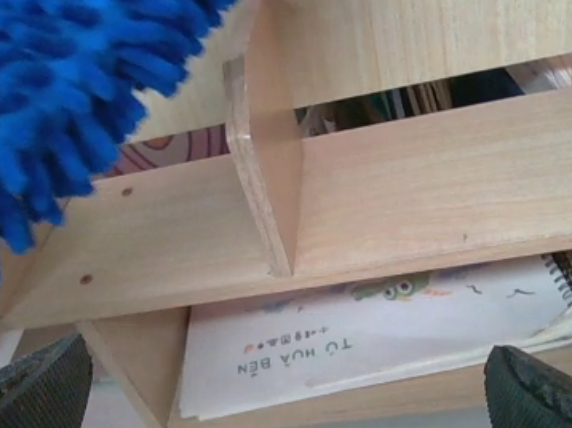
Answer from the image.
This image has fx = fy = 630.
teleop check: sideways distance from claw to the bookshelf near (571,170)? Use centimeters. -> 15.3 centimeters right
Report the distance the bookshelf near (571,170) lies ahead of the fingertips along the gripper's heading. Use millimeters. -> 189 millimeters
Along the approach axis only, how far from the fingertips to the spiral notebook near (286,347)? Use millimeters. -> 175 millimeters
